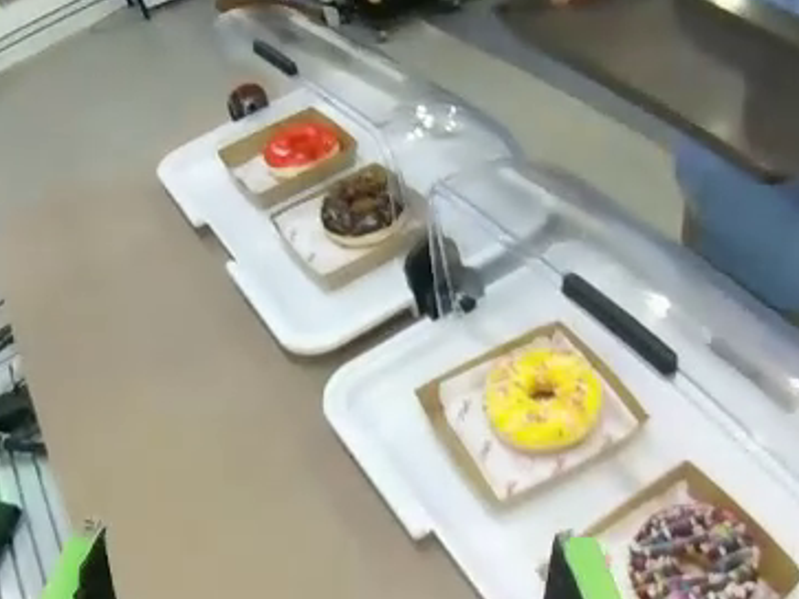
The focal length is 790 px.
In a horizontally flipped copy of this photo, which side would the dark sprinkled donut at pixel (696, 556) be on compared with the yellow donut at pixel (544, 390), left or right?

left

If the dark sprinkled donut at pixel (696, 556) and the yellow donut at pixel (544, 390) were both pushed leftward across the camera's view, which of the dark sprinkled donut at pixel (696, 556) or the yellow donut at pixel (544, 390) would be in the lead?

the yellow donut

